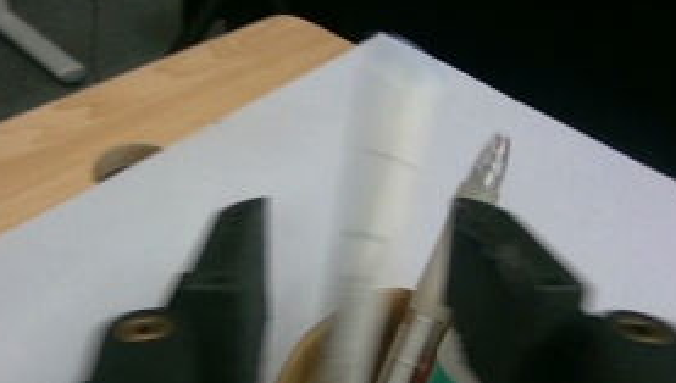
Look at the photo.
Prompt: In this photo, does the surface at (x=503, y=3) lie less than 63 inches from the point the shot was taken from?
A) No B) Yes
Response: B

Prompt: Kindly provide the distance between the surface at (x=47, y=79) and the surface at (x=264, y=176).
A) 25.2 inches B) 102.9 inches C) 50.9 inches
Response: C

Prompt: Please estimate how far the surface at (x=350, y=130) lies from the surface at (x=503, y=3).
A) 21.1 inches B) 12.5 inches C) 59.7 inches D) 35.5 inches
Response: A

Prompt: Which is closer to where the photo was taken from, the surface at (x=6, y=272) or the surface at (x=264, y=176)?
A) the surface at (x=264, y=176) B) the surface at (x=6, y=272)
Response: B

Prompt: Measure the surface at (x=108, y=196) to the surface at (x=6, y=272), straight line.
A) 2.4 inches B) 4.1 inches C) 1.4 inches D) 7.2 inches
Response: A

